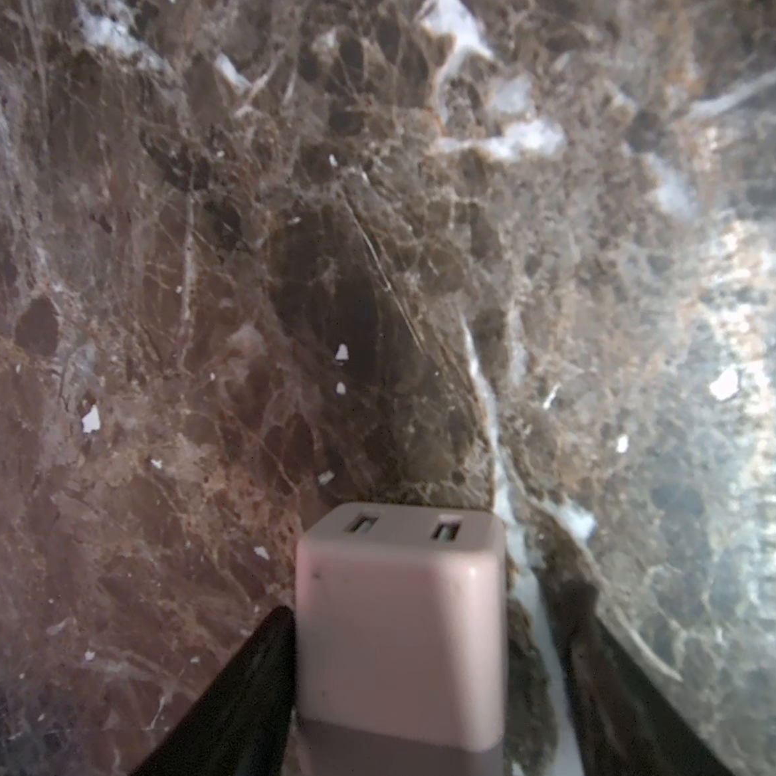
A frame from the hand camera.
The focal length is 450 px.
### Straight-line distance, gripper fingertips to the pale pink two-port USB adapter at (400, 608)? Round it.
0.02 m

